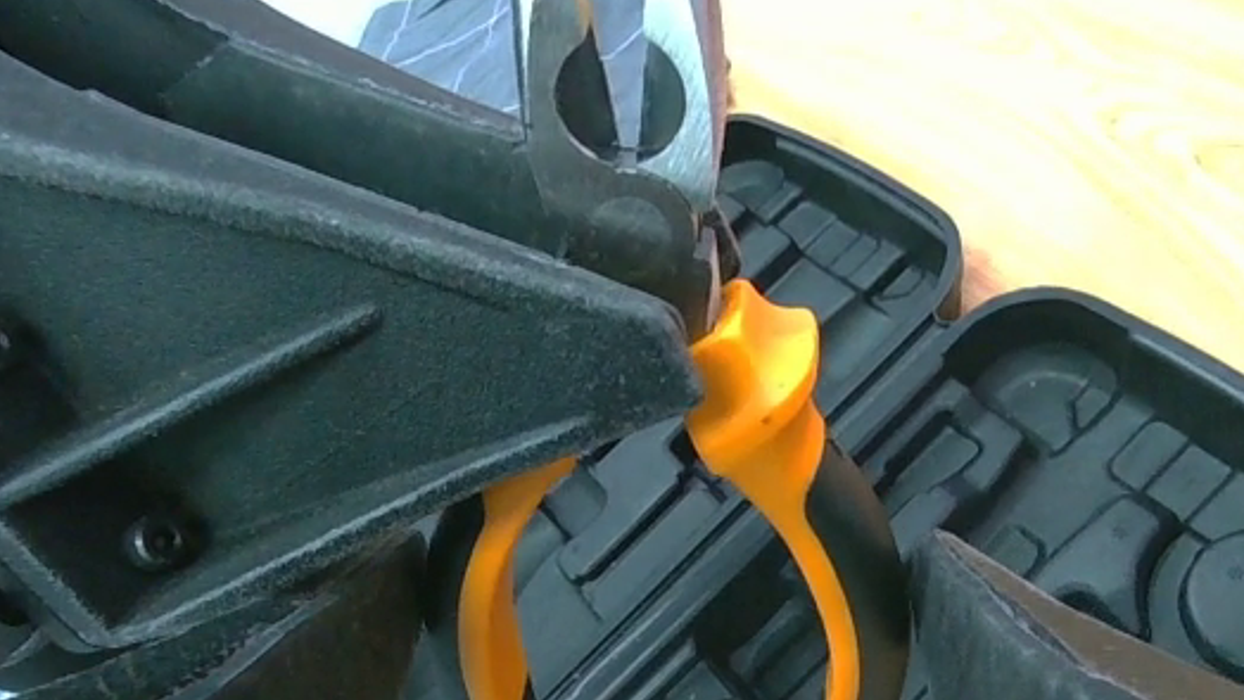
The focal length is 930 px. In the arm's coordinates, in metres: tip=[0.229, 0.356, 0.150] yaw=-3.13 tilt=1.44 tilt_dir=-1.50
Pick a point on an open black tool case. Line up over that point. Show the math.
Open black tool case: at (1188, 466)
Where the gripper would land: (665, 553)
Error right in the image ≈ 0.094 m
Error up in the image ≈ 0.062 m
Image right, in the arm's axes = (cos(yaw), sin(yaw)) = (cos(-3.13), sin(-3.13)) = (-1.000, -0.012)
Image up, in the arm's axes = (-sin(yaw), cos(yaw)) = (0.012, -1.000)
Move = error right · image right + error up · image up = 0.094 · (-1.000, -0.012) + 0.062 · (0.012, -1.000) = (-0.093, -0.063) m
New position = tip + move = (0.229, 0.356) + (-0.093, -0.063) = (0.136, 0.293) m
Distance to move = √((-0.093)² + (-0.063)²) = 0.112 m
Lined up to begin with (within 0.02 m)? 0.112 ≥ 0.02, so no
